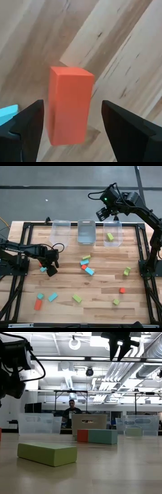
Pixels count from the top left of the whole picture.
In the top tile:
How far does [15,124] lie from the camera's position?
0.066m

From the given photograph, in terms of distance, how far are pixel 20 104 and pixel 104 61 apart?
0.090 meters

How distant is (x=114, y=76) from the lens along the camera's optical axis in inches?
6.16

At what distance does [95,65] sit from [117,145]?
0.079 meters

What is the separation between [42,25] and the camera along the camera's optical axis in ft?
0.381

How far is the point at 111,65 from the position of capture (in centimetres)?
15.2

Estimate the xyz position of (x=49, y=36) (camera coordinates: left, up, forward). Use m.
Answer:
(0.027, 0.038, 0.121)

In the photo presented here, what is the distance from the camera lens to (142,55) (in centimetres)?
16.3

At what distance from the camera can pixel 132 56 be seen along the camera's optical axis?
0.158m

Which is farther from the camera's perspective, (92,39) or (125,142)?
(92,39)

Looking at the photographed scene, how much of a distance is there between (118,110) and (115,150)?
24mm

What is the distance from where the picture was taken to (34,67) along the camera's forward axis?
123 millimetres

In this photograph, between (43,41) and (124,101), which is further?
(124,101)

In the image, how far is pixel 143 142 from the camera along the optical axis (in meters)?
0.064

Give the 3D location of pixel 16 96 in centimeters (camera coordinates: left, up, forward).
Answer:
(5.7, -1.4, 12.3)

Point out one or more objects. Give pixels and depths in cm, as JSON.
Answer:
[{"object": "red-orange block", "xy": [69, 106], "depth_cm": 10.1}]

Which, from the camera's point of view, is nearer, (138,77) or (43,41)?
(43,41)

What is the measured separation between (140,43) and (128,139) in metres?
0.113
